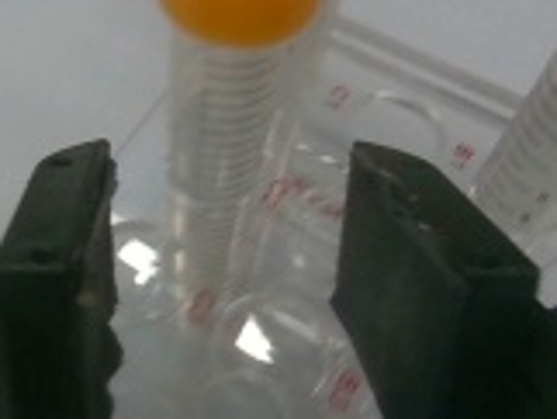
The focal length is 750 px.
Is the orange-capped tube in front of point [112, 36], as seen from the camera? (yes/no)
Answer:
Yes.
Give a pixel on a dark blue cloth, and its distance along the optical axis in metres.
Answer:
I don't see the dark blue cloth anywhere in the frame.
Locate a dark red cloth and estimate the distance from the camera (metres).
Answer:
I don't see the dark red cloth anywhere in the frame.
